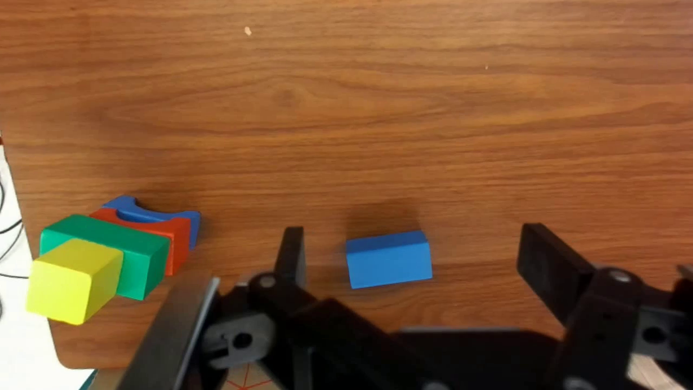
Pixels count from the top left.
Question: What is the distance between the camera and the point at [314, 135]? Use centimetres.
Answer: It's roughly 29cm from the lens.

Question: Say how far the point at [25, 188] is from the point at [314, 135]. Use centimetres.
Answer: Roughly 22cm.

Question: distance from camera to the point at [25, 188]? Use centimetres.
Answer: Roughly 30cm.

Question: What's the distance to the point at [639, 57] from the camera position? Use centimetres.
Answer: Approximately 27cm.

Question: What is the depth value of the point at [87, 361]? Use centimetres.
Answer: Depth: 35cm.

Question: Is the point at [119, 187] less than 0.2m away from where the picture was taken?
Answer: No

